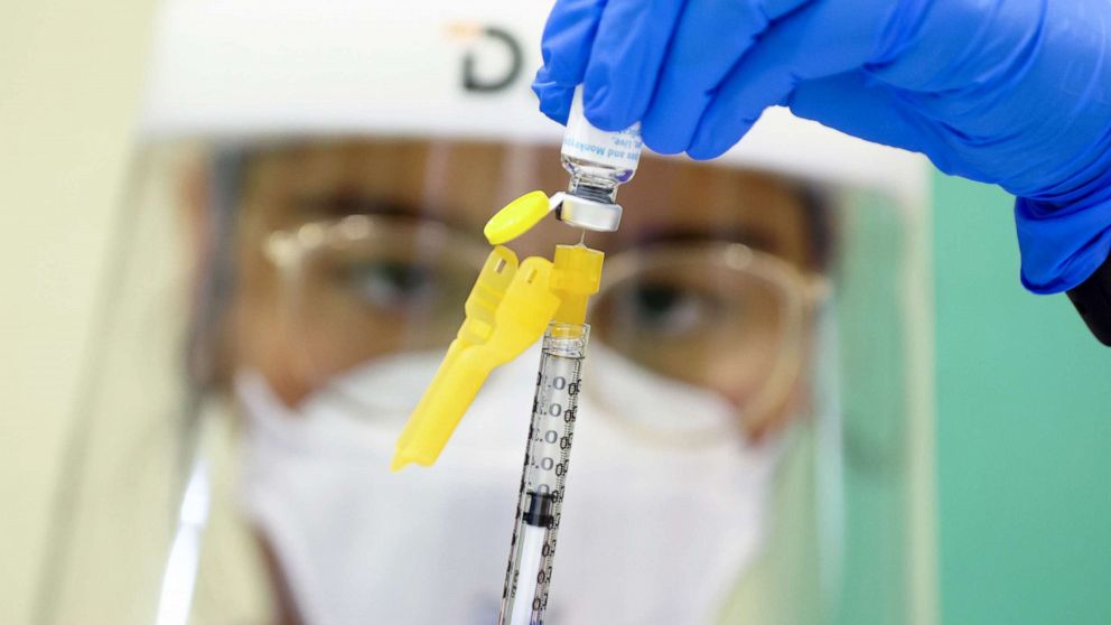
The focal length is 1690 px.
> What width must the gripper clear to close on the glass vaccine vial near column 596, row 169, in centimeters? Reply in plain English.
Measured across, the glass vaccine vial near column 596, row 169 comes to 1.3 cm.
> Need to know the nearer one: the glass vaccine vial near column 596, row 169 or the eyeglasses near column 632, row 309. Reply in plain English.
Comparing the glass vaccine vial near column 596, row 169 and the eyeglasses near column 632, row 309, the smaller distance from the camera belongs to the glass vaccine vial.
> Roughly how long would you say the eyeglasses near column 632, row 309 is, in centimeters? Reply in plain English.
Judging from the image, the eyeglasses near column 632, row 309 is about 14.2 cm long.
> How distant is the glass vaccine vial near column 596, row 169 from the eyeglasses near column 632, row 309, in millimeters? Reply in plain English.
From the eyeglasses near column 632, row 309 to the glass vaccine vial near column 596, row 169 it is 149 mm.
